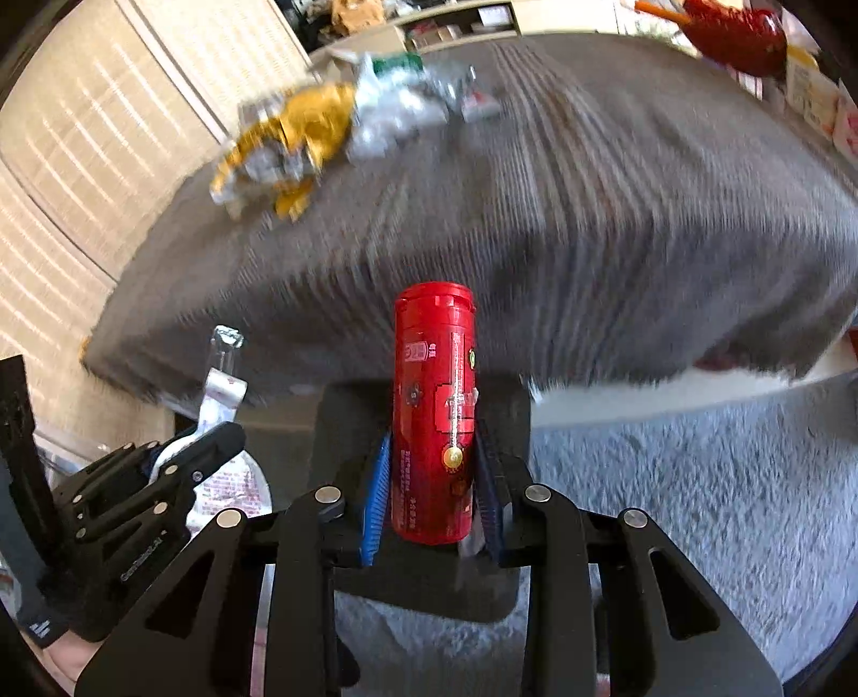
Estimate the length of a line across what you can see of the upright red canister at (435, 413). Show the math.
Physical size ≈ 2.7 cm
Edge pixels: (392, 412), (475, 415)
Apparent size = sqrt((475 - 392)^2 + (415 - 412)^2) = 83 px
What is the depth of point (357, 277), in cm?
13.2
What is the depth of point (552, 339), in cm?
16.1
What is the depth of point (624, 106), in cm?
13.6
